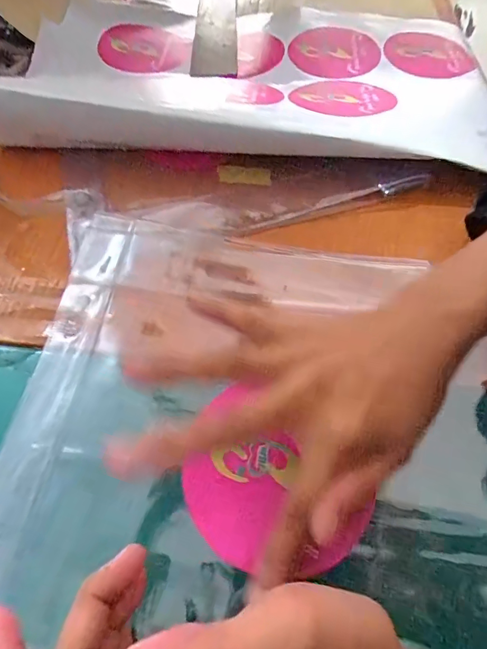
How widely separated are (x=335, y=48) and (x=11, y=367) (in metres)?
0.428

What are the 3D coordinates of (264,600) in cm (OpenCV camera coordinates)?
(0.6, 8.0, 12.6)

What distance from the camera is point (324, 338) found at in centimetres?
20.4

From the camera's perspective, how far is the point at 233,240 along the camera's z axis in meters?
0.289

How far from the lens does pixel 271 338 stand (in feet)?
0.694

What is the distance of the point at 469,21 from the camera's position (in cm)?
153.7

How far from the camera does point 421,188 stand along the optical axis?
303 millimetres

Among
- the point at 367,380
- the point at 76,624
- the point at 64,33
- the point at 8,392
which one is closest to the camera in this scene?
the point at 76,624

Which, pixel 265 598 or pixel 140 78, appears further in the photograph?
pixel 140 78

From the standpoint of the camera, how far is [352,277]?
0.905 ft

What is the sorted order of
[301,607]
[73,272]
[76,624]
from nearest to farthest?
[301,607], [76,624], [73,272]

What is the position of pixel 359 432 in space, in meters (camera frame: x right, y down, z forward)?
(0.050, 0.046, 0.179)

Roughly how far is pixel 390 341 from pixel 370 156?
0.591 ft

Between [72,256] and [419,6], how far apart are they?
24.01 inches

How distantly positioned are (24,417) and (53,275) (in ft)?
0.306

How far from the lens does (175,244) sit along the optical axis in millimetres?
286

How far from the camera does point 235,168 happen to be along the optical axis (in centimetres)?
32.4

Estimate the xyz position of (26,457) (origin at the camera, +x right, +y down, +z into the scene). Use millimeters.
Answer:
(-111, 68, 222)

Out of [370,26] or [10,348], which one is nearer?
[10,348]

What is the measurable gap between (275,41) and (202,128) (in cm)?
22.4

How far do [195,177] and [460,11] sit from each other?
1.737 m

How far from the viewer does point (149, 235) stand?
285 millimetres
